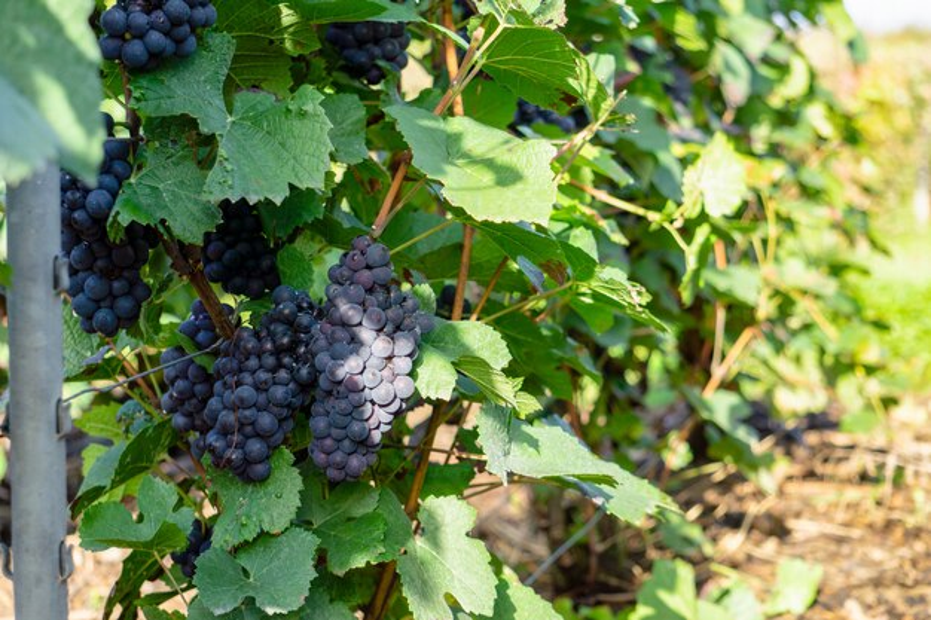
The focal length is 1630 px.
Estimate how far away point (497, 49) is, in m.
0.825
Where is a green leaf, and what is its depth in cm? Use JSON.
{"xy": [562, 463], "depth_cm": 87.2}
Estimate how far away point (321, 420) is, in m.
0.786
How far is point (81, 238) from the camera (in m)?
0.799
